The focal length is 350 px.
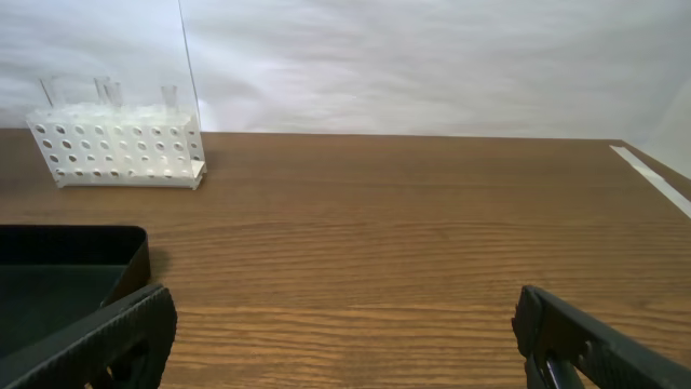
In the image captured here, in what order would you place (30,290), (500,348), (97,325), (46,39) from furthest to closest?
(46,39) → (30,290) → (500,348) → (97,325)

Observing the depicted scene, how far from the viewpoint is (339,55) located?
1.833 ft

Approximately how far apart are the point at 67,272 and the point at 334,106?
0.431m

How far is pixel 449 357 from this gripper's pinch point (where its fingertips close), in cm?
21.0

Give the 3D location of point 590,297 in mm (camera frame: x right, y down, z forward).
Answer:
(229, 93, 327)

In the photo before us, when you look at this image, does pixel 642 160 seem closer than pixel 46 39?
No

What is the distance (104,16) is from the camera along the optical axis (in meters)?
0.515

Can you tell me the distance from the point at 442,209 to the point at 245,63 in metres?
0.378

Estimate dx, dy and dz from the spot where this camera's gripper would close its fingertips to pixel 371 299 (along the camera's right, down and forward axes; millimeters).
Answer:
(25, 60, 216)

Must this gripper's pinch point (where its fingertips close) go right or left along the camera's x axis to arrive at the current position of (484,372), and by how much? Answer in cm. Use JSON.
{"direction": "right", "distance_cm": 10.4}

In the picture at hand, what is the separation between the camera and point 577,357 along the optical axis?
0.072 m

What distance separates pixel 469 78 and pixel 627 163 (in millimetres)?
291

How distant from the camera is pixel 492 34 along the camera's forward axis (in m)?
0.543

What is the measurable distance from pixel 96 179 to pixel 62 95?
0.240 m

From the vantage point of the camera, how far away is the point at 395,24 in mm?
535

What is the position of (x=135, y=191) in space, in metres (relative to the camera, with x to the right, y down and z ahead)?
(-0.265, -0.008, 0.448)

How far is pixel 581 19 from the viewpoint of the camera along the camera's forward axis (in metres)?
0.532

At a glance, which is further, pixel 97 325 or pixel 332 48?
pixel 332 48

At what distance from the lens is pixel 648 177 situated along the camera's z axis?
532mm

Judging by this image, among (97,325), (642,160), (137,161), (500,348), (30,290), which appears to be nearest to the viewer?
(97,325)

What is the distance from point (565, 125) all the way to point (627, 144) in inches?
4.99

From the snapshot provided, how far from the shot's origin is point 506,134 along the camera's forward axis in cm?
64.2

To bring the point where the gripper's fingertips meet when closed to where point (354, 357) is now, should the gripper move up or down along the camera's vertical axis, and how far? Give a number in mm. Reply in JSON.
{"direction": "down", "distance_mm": 90}

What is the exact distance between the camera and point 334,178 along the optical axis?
0.496m

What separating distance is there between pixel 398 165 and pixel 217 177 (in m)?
0.262

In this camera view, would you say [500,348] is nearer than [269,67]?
Yes

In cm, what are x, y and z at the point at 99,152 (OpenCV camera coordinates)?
(-29.6, -5.4, 42.6)
